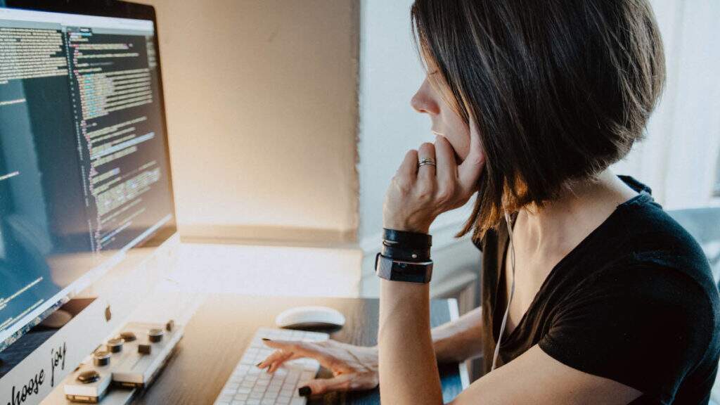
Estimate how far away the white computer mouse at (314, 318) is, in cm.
117.9
